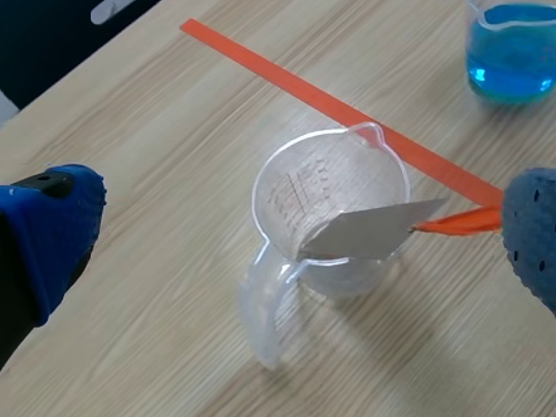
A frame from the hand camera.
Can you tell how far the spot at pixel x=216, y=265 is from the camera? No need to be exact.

386 mm

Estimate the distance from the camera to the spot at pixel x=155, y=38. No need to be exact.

554 mm

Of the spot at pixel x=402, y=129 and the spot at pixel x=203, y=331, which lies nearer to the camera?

the spot at pixel x=203, y=331

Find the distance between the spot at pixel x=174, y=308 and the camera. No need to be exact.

374 mm

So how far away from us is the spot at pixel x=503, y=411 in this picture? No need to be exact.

295 mm

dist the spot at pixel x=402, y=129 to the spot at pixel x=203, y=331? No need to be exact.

228 mm

